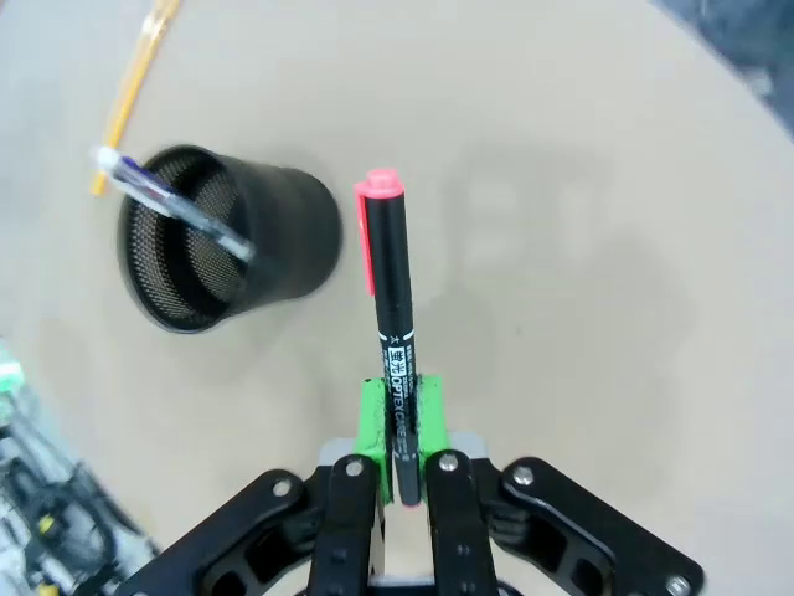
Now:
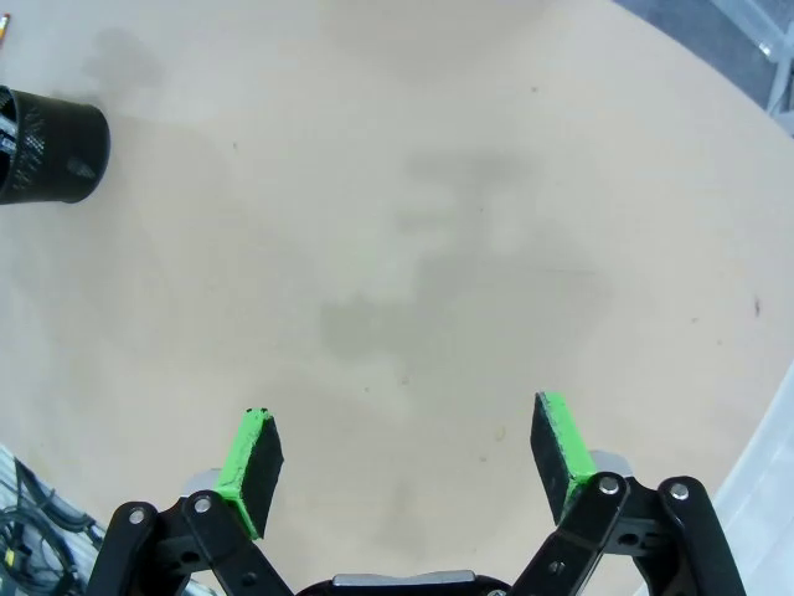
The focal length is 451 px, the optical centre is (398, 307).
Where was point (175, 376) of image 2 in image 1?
hidden
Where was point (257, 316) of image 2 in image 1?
hidden
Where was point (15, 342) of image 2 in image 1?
[143, 401]
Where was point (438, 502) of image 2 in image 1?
out of view
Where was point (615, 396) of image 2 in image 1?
out of view
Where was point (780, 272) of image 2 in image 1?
out of view
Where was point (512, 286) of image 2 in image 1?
[708, 527]
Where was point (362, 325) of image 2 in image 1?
hidden
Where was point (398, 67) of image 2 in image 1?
[713, 307]
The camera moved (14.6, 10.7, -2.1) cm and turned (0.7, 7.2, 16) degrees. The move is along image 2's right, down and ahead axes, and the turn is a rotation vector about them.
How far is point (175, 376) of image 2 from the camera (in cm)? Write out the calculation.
Match in image 1: hidden, so can't triangulate
Depth ≈ 30.7 cm
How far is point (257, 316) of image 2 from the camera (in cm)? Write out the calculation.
Match in image 1: hidden, so can't triangulate
Depth ≈ 29.3 cm
